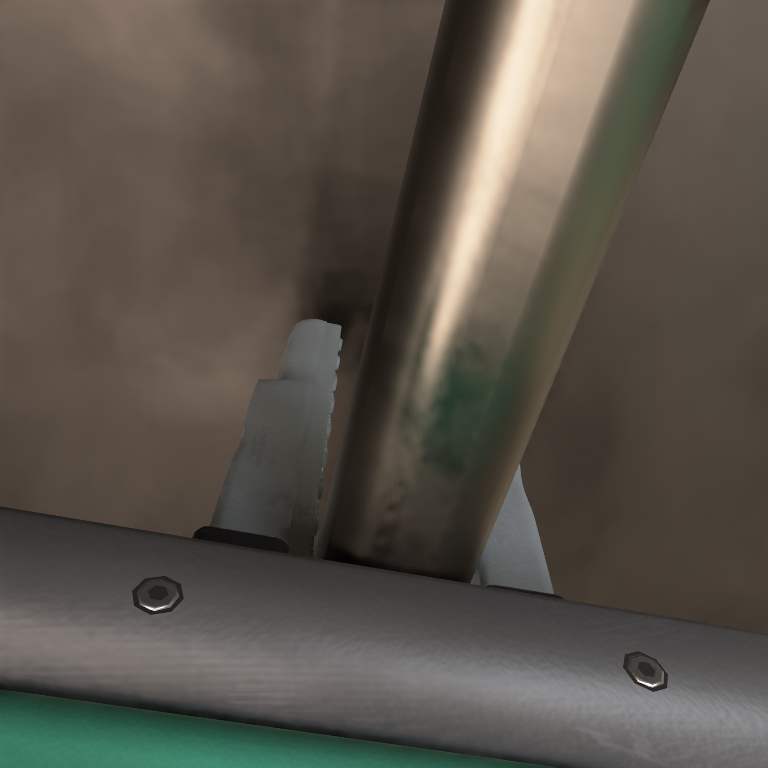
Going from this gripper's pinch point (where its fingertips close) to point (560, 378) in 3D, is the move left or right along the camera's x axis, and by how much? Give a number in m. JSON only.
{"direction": "right", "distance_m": 0.045}

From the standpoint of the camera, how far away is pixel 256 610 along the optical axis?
7.0 centimetres

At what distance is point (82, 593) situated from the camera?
0.068m

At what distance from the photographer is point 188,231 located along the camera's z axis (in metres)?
0.157

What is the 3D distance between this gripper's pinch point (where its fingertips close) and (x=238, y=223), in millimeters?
45

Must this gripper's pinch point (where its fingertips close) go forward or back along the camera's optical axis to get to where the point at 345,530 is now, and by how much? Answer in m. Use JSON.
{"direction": "back", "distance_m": 0.084}

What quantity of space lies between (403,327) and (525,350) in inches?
0.45

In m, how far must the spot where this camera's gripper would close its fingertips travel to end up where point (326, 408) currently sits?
0.038

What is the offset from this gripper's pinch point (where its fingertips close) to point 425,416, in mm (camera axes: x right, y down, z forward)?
(5, 6, -95)

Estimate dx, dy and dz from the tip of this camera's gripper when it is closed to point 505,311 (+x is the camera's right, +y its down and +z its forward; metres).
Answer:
(0.012, -0.003, -0.102)

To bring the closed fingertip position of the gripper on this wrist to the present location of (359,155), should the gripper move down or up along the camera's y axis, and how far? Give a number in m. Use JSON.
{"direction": "up", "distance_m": 0.045}

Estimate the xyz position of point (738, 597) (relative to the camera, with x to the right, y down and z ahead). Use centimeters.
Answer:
(10.6, 6.4, 21.3)

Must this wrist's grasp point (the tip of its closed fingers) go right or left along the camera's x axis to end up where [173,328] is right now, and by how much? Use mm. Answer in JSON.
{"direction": "left", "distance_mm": 49}

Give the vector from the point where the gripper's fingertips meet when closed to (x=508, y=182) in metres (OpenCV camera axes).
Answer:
(0.011, -0.013, -0.108)

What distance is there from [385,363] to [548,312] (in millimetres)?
16

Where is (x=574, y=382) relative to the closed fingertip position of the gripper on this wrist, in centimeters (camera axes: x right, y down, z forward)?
(4.8, 0.3, 1.1)

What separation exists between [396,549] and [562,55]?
2.02 inches

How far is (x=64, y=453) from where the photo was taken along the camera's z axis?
0.189 metres

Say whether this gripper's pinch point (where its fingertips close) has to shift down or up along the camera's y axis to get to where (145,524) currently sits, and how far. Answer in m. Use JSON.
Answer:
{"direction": "down", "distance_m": 0.043}

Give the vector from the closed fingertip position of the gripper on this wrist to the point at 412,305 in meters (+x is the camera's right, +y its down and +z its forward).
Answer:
(0.004, -0.004, -0.099)
